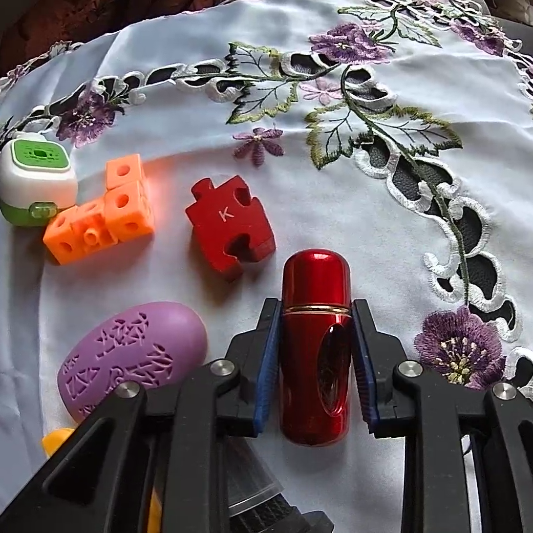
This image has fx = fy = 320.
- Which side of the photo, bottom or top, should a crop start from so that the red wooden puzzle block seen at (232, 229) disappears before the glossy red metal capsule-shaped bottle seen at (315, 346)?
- Top.
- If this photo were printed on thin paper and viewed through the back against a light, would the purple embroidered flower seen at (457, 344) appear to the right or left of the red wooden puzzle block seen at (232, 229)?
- Left.
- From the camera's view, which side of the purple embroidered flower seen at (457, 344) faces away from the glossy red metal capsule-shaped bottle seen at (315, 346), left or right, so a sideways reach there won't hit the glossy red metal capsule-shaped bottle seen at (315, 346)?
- Right.
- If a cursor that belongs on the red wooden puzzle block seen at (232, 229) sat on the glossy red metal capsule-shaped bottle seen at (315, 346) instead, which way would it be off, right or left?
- Right.
